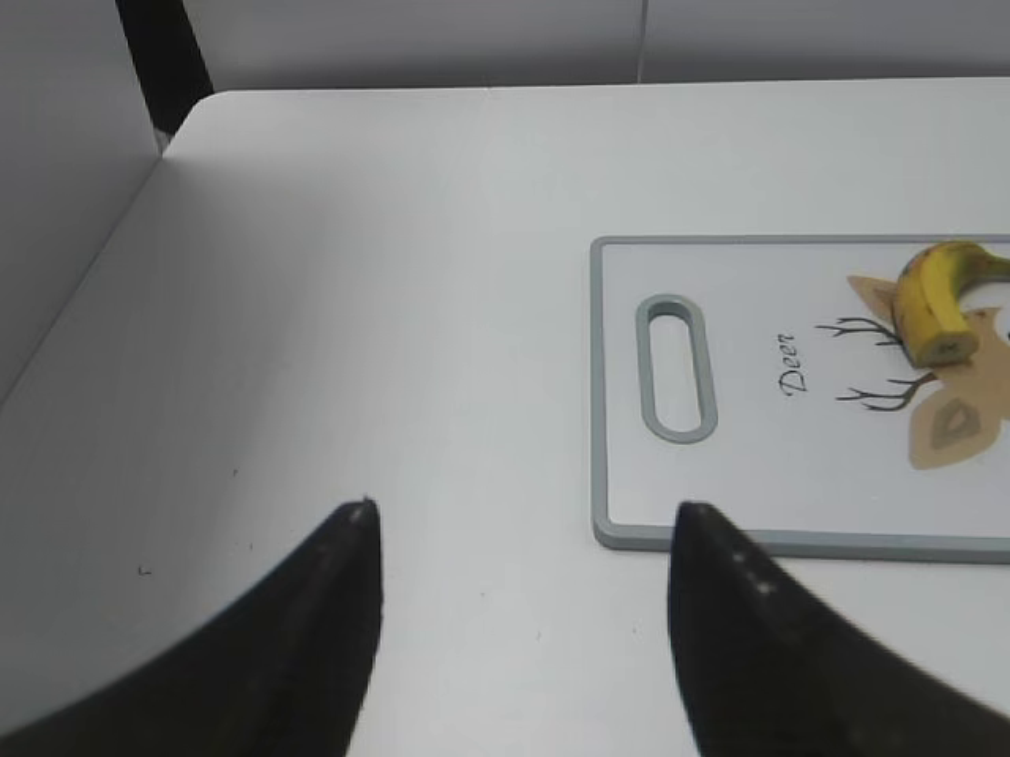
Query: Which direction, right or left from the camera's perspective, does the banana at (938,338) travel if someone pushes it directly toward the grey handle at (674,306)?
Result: left
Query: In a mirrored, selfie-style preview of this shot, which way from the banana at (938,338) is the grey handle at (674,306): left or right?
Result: right
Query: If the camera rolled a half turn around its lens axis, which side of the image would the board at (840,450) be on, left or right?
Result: left
